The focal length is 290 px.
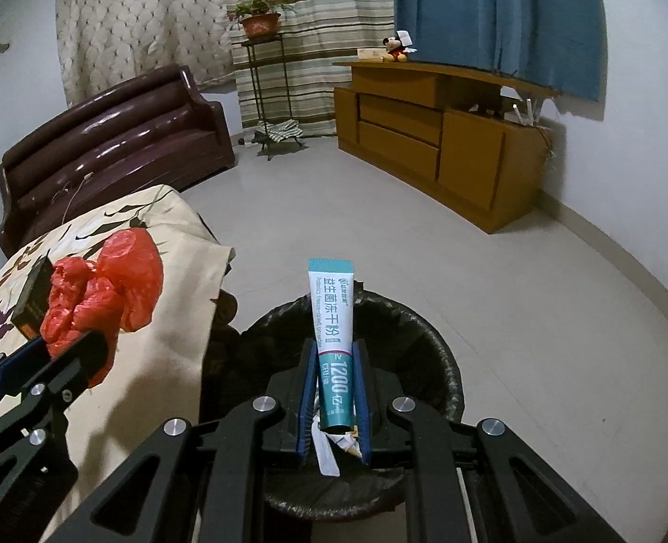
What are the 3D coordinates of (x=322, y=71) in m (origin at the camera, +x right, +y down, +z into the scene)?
(-0.089, -1.552, 1.871)

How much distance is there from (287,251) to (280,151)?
1.301m

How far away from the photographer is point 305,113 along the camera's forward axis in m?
2.086

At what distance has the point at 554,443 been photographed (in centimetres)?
49.8

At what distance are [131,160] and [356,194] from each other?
5.161ft

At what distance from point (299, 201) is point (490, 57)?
1.365m

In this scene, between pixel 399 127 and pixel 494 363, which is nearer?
pixel 494 363

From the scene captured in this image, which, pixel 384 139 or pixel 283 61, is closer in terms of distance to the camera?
pixel 384 139

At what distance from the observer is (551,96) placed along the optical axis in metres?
0.868

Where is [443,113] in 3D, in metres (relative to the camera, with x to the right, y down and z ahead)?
(0.472, -0.685, 1.066)

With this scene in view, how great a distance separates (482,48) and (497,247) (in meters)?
1.129

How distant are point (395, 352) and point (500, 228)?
117.2 cm

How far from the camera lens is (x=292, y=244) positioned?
121.7cm

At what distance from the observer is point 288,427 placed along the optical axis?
70 mm

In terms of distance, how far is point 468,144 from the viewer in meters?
1.031

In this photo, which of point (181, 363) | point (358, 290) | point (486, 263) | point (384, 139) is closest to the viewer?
point (181, 363)

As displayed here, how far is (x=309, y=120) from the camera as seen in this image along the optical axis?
2.132 meters

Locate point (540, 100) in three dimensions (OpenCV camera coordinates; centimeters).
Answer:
(95.5, -80.2, 91.6)

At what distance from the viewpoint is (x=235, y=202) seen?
5.144 feet

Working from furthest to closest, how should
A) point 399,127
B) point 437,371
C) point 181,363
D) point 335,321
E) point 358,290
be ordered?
point 399,127 → point 358,290 → point 437,371 → point 181,363 → point 335,321

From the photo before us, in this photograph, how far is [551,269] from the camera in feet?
3.166

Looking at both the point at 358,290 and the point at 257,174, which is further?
the point at 257,174

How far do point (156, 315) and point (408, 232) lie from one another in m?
1.137
